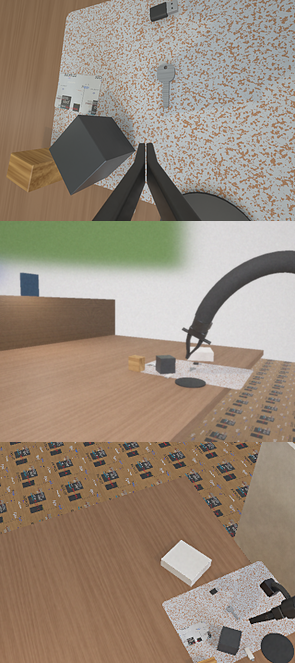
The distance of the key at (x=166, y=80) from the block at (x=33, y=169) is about 18.2 centimeters.
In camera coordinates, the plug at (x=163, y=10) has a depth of 16.5 centimeters.
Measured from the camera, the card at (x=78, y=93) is 21.6 centimeters away.
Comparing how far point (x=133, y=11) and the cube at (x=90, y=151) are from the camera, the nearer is the cube at (x=90, y=151).
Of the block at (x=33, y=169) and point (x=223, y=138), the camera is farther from the block at (x=33, y=169).
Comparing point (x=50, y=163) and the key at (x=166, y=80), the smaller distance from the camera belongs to the key at (x=166, y=80).
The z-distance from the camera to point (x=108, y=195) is 18.2 centimeters.
